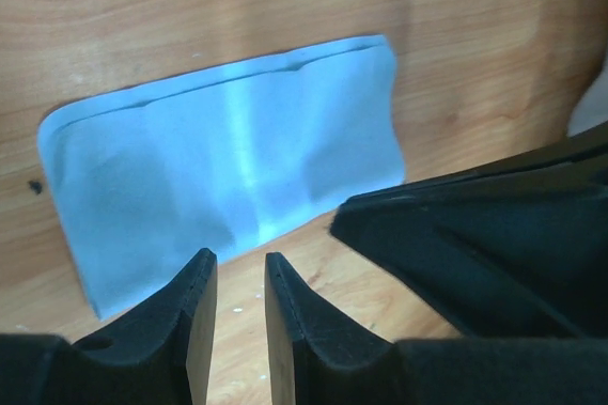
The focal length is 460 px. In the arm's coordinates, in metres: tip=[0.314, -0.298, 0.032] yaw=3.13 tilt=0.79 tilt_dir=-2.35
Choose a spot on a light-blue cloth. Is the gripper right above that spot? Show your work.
Light-blue cloth: pixel (229, 169)
Going straight down, the gripper lands at: (207, 236)
Error right in the picture ≈ 0.009 m
Error up in the picture ≈ 0.024 m
Picture right, in the arm's axes = (cos(yaw), sin(yaw)) = (cos(3.13), sin(3.13)) = (-1.000, 0.012)
Picture up, in the arm's axes = (-sin(yaw), cos(yaw)) = (-0.012, -1.000)
Move = error right · picture right + error up · picture up = 0.009 · (-1.000, 0.012) + 0.024 · (-0.012, -1.000) = (-0.009, -0.024) m
Target = tip + move = (0.314, -0.298) + (-0.009, -0.024) = (0.305, -0.322) m
Length of the move = √((-0.009)² + (-0.024)²) = 0.026 m
Lined up (within 0.02 m)? 0.026 ≥ 0.02, so no
